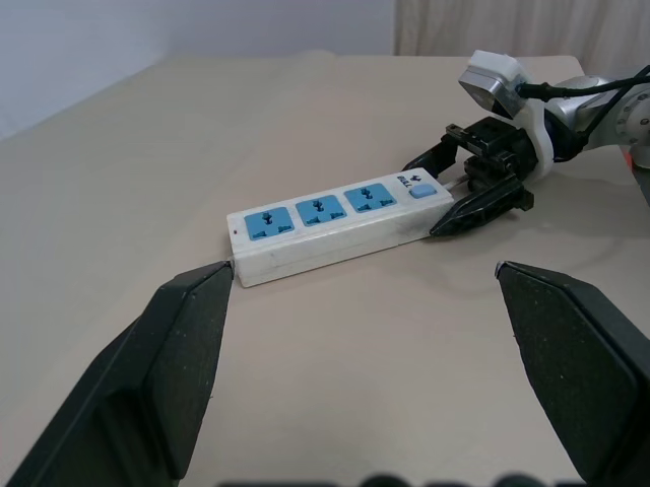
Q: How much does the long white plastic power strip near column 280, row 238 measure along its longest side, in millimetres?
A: About 170 millimetres, I think.
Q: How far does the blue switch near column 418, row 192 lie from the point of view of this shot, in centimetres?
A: 31.1 centimetres from the camera.
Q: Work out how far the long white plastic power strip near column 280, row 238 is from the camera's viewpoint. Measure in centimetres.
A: Looks like 28.3 centimetres.
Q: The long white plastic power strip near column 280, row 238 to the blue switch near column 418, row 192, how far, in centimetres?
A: Approximately 11.4 centimetres.
